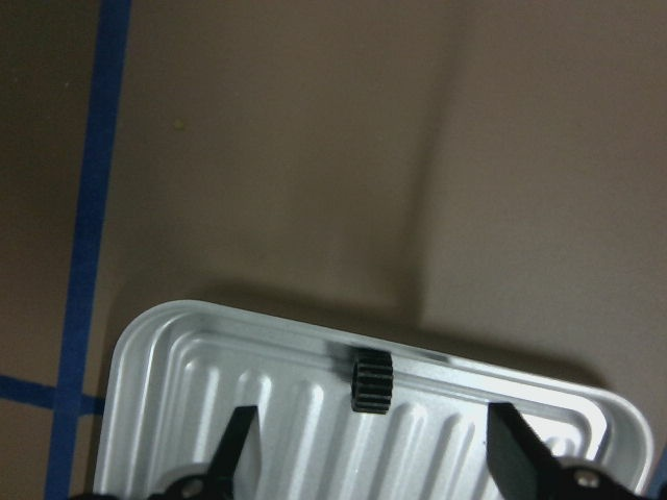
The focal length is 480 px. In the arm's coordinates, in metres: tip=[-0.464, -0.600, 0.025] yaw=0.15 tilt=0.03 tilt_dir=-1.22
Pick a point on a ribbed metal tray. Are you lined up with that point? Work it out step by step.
Ribbed metal tray: pixel (193, 359)
Going straight down, the gripper lands at: (370, 416)
Error right in the image ≈ -0.065 m
Error up in the image ≈ 0.015 m
Image right, in the arm's axes = (cos(yaw), sin(yaw)) = (cos(0.15), sin(0.15)) = (0.989, 0.149)
Image up, in the arm's axes = (-sin(yaw), cos(yaw)) = (-0.149, 0.989)
Move = error right × image right + error up × image up = -0.065 × (0.989, 0.149) + 0.015 × (-0.149, 0.989) = (-0.067, 0.005) m
New position = tip + move = (-0.464, -0.600) + (-0.067, 0.005) = (-0.531, -0.595) m
Length of the move = √((-0.067)² + 0.005²) = 0.067 m
Lined up (within 0.02 m)? 0.067 ≥ 0.02, so no
